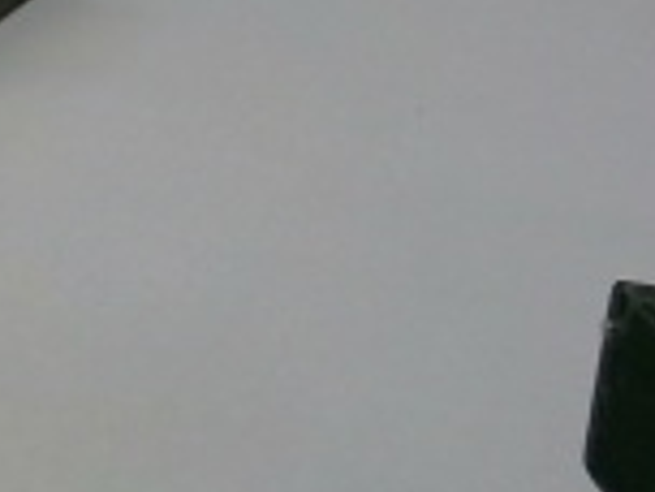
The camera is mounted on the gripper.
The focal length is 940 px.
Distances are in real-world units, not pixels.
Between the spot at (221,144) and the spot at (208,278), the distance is 0.065 m.
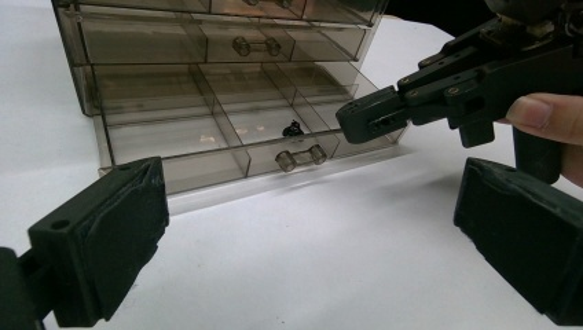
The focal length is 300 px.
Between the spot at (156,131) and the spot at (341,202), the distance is 0.133 m.
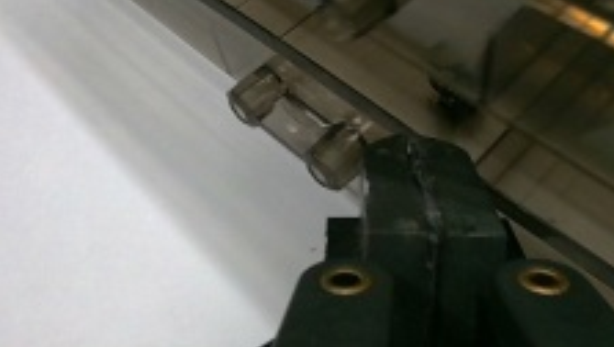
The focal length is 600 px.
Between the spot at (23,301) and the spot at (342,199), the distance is 0.073 m.
